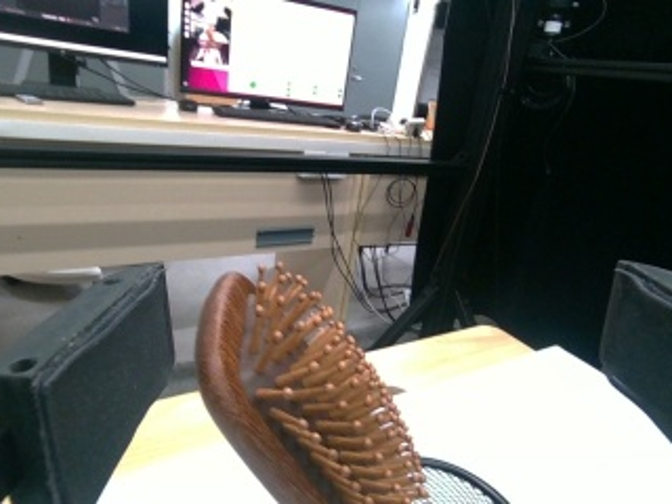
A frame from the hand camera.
Depth to the hairbrush at (305, 406), please. Reply in plain English.
=> Depth: 13.1cm.
Depth to the point at (148, 133), please. Reply in plain English.
=> Depth: 116.6cm.
Depth to the point at (553, 469), please. Reply in plain English.
=> Depth: 38.1cm.
Depth to the point at (311, 99), please. Reply in plain English.
=> Depth: 172.5cm.
